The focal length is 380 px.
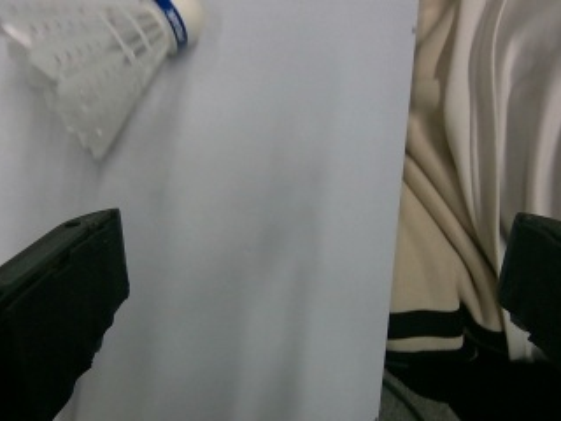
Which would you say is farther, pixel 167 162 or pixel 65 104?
pixel 167 162

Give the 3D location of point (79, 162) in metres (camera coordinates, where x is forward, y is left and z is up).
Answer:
(0.177, 0.094, 0.023)

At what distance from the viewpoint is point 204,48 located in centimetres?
18.5

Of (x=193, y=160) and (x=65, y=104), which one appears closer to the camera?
(x=65, y=104)

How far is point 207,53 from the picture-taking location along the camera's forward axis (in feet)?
0.608

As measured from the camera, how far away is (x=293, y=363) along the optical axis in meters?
0.188

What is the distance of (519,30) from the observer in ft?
0.732

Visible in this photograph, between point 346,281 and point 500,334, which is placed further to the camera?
point 500,334

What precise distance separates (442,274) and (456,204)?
4.7 centimetres

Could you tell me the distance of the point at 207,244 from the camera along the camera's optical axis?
0.184 meters

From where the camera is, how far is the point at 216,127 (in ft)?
0.608

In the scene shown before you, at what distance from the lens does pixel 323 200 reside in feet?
0.627

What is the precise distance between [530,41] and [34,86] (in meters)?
0.266

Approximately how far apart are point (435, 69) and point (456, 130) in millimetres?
45

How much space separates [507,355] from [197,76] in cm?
28.4

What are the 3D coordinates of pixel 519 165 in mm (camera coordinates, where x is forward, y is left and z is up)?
(226, -142, 27)

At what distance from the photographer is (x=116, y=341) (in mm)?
178

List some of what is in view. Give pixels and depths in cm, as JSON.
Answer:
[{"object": "shuttlecock", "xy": [102, 53], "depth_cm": 14.1}]
